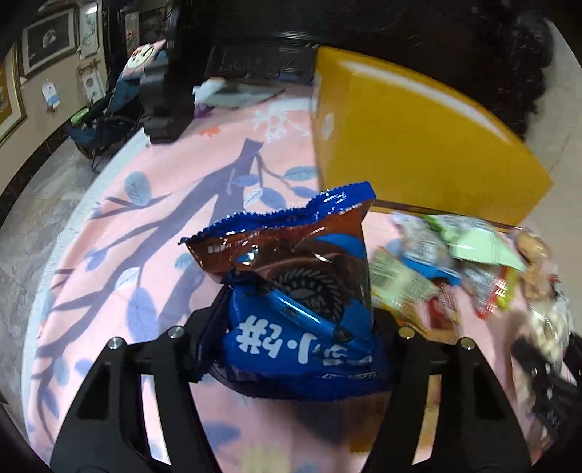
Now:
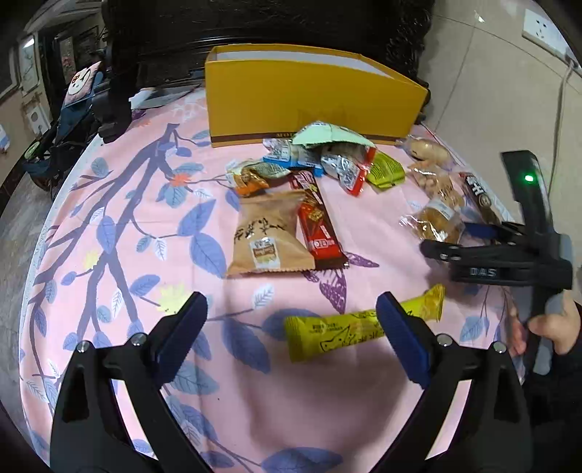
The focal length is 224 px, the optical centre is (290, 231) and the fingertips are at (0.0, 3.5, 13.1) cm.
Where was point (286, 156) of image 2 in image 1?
[431, 258]
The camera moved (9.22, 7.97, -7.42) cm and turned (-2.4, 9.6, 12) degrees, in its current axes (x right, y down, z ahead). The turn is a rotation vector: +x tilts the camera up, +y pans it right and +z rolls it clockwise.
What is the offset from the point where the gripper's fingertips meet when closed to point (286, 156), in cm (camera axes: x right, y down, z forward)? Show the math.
In image 1: (431, 258)
Lens distortion: too large to triangulate
Depth by eye ~ 24.4 cm
Right of the camera ~ -0.5 cm
Down from the camera ~ -8.5 cm
Offset = (right, down, depth) - fingertips = (-0.5, -8.5, 24.4) - (0.0, 3.5, 13.1) = (-0.5, -12.0, 11.3) cm
If I closed now, would that point be between the fingertips? no
